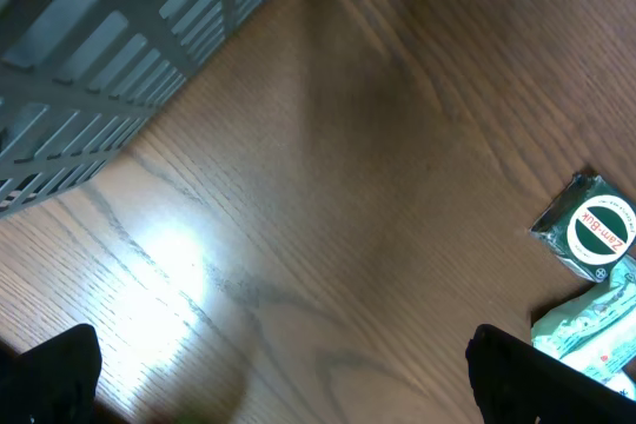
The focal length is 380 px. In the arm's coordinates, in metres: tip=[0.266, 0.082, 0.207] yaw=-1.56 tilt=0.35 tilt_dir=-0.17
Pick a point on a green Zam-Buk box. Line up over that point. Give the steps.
Green Zam-Buk box: pixel (590, 224)
Going straight down, the gripper lands at: (262, 223)
Error right in the image ≈ 0.257 m
Error up in the image ≈ 0.004 m
Image right, in the arm's axes = (cos(yaw), sin(yaw)) = (cos(-1.56), sin(-1.56)) = (0.011, -1.000)
Image up, in the arm's axes = (-sin(yaw), cos(yaw)) = (1.000, 0.011)
Move = error right × image right + error up × image up = 0.257 × (0.011, -1.000) + 0.004 × (1.000, 0.011) = (0.007, -0.257) m
Target = tip + move = (0.266, 0.082) + (0.007, -0.257) = (0.273, -0.175) m
Distance to move = √(0.007² + (-0.257)²) = 0.257 m
Lined up before moving (within 0.02 m)? 0.257 ≥ 0.02, so no
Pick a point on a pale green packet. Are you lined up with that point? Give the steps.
Pale green packet: pixel (585, 316)
Going straight down, the gripper lands at: (262, 223)
Error right in the image ≈ 0.260 m
Error up in the image ≈ -0.071 m
Image right, in the arm's axes = (cos(yaw), sin(yaw)) = (cos(-1.56), sin(-1.56)) = (0.011, -1.000)
Image up, in the arm's axes = (-sin(yaw), cos(yaw)) = (1.000, 0.011)
Move = error right × image right + error up × image up = 0.260 × (0.011, -1.000) + (-0.071) × (1.000, 0.011) = (-0.068, -0.261) m
Target = tip + move = (0.266, 0.082) + (-0.068, -0.261) = (0.198, -0.179) m
Distance to move = √((-0.068)² + (-0.261)²) = 0.270 m
Lined up (within 0.02 m)? 0.270 ≥ 0.02, so no
